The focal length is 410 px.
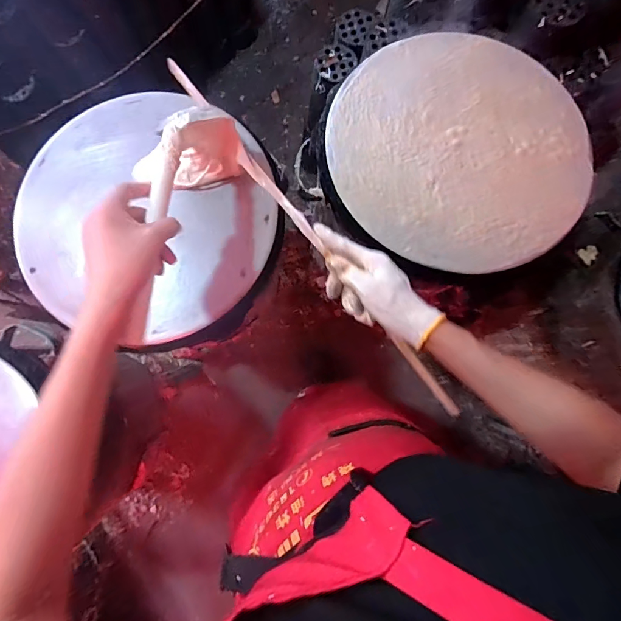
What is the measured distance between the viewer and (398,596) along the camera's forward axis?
0.25 m

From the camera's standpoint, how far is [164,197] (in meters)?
0.39

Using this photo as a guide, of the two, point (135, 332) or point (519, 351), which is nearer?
point (135, 332)

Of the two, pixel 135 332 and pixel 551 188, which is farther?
pixel 551 188

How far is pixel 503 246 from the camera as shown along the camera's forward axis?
22.50 inches

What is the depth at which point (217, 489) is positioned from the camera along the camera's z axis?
133.2cm

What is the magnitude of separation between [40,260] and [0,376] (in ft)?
0.54

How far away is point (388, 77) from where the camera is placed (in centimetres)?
60.0

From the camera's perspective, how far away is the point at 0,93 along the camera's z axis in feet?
3.03

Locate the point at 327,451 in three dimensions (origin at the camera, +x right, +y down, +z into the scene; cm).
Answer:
(1.6, 16.1, 51.0)

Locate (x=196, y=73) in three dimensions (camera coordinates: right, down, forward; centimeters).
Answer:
(-41.0, -85.4, 134.5)

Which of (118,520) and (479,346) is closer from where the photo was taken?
(479,346)

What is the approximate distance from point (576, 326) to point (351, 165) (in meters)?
0.48

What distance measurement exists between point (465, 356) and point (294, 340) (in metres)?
0.87

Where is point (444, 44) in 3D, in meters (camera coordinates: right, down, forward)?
(0.202, -0.407, 0.598)

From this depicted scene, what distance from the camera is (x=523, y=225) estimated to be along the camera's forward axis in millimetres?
577

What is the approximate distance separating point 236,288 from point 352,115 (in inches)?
12.10

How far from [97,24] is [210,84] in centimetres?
52.6

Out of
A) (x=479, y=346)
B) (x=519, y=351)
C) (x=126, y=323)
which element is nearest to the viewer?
(x=126, y=323)

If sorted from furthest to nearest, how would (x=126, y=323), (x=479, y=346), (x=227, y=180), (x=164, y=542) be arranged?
(x=164, y=542) > (x=227, y=180) > (x=479, y=346) > (x=126, y=323)

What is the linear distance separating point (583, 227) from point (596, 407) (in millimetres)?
510

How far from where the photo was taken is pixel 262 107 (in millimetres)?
1425

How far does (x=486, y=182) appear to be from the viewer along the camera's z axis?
0.58 meters
